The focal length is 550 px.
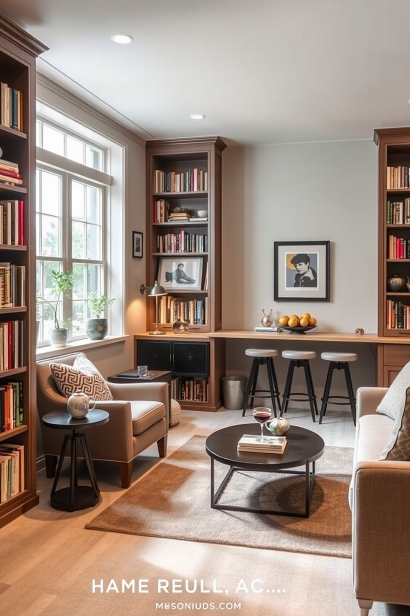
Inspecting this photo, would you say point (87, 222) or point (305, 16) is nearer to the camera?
point (305, 16)

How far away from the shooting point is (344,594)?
228cm

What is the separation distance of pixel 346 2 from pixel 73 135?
258 cm

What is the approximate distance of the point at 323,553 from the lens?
2609 millimetres

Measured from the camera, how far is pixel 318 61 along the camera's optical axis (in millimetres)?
3621

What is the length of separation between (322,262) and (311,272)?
0.16 m

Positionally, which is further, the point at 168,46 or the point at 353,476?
the point at 168,46

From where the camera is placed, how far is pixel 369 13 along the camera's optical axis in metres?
3.00

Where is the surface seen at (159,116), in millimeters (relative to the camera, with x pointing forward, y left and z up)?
(4914, 410, 1717)

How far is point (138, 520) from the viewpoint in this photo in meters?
2.98

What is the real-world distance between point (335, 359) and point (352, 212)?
159 cm

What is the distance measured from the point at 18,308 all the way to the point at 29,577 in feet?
4.56

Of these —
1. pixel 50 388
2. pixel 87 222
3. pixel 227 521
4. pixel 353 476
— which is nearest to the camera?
pixel 353 476

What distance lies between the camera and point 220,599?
224 cm

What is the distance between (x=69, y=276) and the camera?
14.2 feet

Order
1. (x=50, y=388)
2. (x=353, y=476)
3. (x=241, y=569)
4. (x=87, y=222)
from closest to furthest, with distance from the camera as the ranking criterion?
(x=353, y=476) < (x=241, y=569) < (x=50, y=388) < (x=87, y=222)

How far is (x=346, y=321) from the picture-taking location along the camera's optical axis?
5.69m

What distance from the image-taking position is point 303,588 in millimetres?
2316

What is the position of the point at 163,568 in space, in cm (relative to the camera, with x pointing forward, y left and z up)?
(248, 19, -118)

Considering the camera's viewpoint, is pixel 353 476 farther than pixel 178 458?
No

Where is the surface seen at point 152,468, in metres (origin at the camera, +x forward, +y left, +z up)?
(3.85, 0.37, -1.13)

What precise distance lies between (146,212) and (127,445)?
3034mm

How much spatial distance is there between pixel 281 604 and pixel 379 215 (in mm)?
3881
